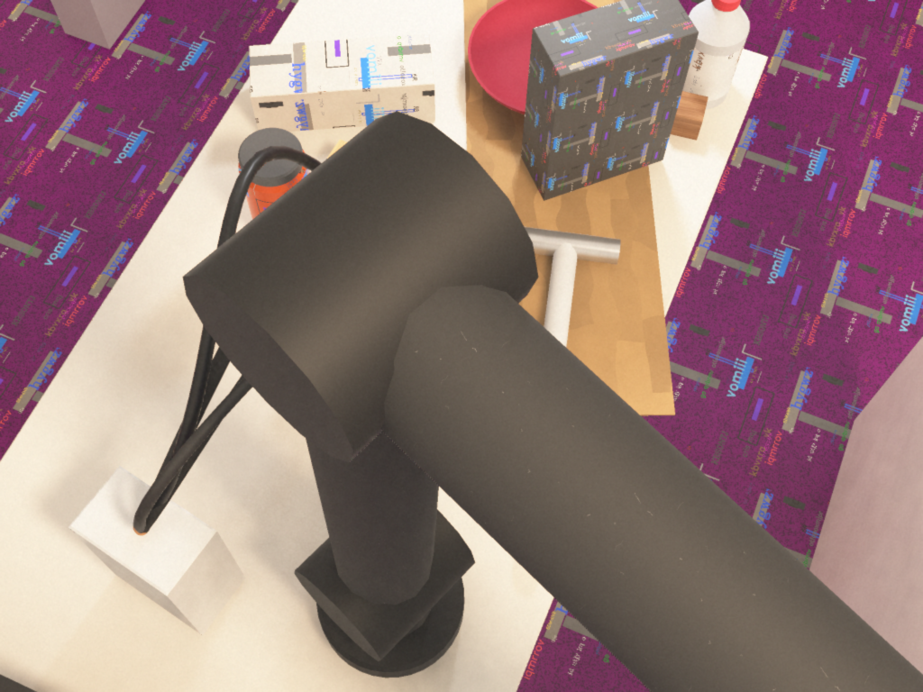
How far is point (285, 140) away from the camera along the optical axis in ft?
3.680

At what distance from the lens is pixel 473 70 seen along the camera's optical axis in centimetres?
127.8

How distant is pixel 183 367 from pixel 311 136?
30.8 cm

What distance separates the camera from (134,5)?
2.379 meters

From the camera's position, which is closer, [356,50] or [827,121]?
[356,50]

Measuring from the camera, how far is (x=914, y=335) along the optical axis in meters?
2.077

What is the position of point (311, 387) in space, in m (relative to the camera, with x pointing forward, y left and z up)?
(0.432, 0.056, -0.016)

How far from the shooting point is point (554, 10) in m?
1.340

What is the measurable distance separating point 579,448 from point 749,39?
213.2 cm

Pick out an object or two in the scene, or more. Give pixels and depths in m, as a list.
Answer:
- block (689, 115): 1.264 m

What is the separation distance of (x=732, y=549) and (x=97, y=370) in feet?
2.861

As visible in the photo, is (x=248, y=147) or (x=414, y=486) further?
(x=248, y=147)

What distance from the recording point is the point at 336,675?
3.381 feet

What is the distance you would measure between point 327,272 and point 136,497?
57.8 centimetres

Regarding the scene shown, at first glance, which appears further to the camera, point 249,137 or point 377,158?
point 249,137

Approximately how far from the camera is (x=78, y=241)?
215.2 cm

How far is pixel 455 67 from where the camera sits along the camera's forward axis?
1.337 metres

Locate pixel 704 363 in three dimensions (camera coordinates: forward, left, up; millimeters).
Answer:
(2049, -433, -31)
